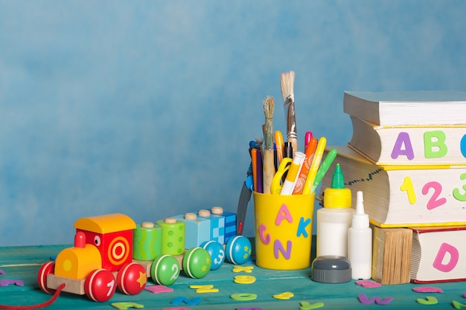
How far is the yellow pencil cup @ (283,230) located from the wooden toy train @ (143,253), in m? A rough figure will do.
0.2 metres
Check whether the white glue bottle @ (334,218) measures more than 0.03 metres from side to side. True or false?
true
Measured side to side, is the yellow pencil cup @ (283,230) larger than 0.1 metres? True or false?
false
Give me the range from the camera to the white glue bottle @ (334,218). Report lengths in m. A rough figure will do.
1.6 metres
